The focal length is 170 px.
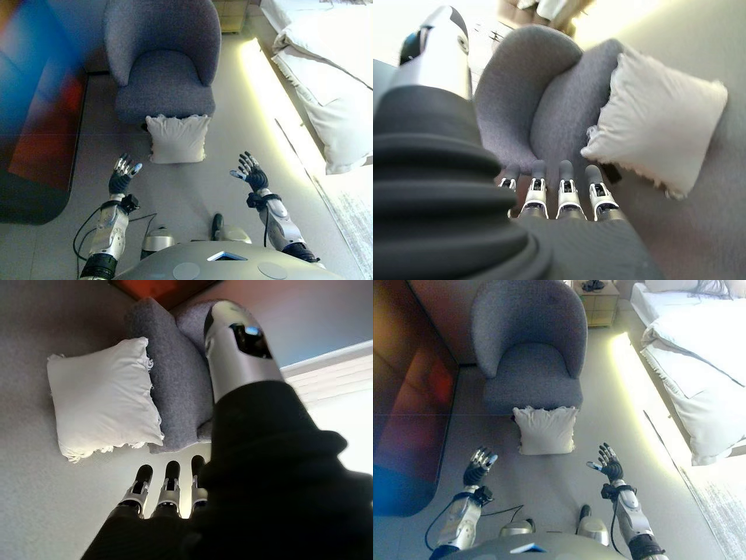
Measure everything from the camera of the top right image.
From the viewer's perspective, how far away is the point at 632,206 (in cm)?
76.0

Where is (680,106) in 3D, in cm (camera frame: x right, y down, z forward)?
(39.1, -10.3, 49.2)

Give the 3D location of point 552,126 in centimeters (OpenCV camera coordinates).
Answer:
(3.4, -6.8, 73.3)

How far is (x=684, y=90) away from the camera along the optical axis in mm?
488

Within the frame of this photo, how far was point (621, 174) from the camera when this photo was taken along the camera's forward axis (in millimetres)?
844

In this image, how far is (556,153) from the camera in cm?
66.4

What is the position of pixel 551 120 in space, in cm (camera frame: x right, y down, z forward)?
(3.0, -9.6, 75.8)

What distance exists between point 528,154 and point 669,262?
646mm

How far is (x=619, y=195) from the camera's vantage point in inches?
32.60

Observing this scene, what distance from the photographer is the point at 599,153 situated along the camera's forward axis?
587 millimetres

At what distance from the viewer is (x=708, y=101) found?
49.3 cm

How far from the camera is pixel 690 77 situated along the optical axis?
498 mm

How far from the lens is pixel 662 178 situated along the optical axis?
0.61m
